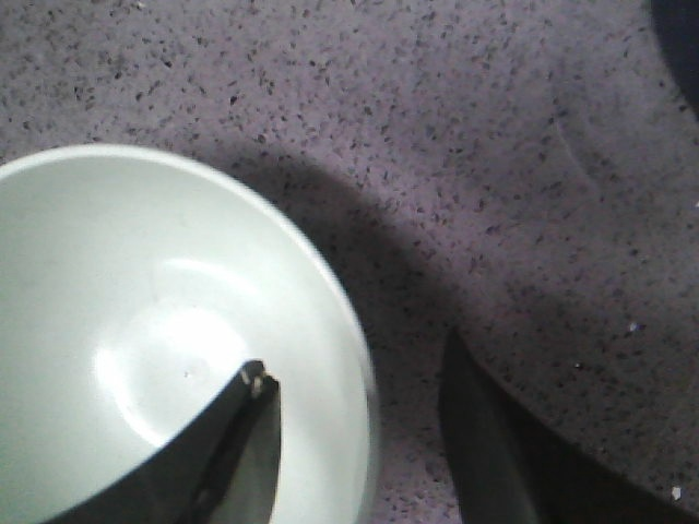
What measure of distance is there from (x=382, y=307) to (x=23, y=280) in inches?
4.32

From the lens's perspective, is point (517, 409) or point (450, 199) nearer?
point (517, 409)

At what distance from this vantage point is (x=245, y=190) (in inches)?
5.13

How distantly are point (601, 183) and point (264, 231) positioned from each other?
10.8cm

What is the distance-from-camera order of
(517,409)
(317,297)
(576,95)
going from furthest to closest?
(576,95) → (317,297) → (517,409)

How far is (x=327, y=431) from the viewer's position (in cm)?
15.7

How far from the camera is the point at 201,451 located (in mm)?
78

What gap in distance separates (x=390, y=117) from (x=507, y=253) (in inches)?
2.32

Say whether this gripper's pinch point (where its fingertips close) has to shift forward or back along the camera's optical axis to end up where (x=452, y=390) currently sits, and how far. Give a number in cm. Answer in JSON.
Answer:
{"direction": "back", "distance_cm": 1.7}

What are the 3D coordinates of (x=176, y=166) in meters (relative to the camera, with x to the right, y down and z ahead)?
(-0.040, -0.020, 0.128)

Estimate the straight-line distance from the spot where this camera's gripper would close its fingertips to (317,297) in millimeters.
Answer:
37

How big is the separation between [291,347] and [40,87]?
0.411 feet

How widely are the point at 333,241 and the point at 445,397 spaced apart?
83 mm

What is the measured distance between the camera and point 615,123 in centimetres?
17.2

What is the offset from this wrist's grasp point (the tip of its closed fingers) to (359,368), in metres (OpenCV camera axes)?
(0.000, -0.003, 0.014)

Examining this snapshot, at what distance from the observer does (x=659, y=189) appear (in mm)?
171

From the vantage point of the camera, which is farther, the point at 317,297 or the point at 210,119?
the point at 210,119

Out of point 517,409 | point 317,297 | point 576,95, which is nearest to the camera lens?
point 517,409

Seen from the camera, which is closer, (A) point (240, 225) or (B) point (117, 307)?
(A) point (240, 225)

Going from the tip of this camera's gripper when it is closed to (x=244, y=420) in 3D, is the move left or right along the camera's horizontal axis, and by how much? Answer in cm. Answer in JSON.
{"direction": "left", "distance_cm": 2.0}

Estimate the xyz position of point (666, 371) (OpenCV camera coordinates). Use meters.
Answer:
(0.101, 0.039, 0.171)

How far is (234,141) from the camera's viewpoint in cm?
18.2

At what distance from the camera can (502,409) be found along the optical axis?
3.41 inches

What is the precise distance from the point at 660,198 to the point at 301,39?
0.414 ft

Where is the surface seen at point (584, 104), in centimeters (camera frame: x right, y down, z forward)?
(7.6, -4.6, 17.3)

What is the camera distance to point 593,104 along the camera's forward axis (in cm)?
17.3

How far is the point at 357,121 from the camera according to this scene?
17.9cm
